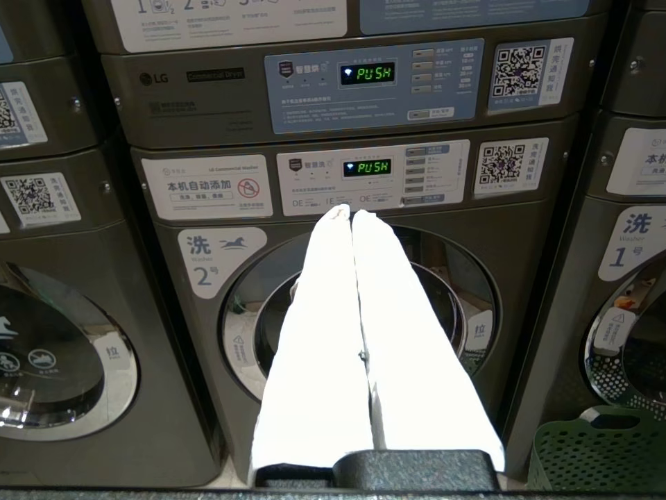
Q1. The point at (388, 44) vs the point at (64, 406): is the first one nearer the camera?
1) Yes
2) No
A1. 1

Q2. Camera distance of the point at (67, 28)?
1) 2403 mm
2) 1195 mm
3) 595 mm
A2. 3

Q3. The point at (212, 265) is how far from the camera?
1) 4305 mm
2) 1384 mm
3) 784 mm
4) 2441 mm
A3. 3

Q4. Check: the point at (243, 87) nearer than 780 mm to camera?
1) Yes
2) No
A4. 1

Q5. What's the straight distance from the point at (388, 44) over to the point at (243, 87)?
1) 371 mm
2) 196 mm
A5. 2

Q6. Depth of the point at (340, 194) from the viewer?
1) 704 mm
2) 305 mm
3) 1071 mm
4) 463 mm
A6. 1

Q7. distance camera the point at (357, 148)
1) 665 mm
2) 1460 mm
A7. 1

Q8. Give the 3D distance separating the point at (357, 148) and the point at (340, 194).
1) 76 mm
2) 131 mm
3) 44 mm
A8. 1

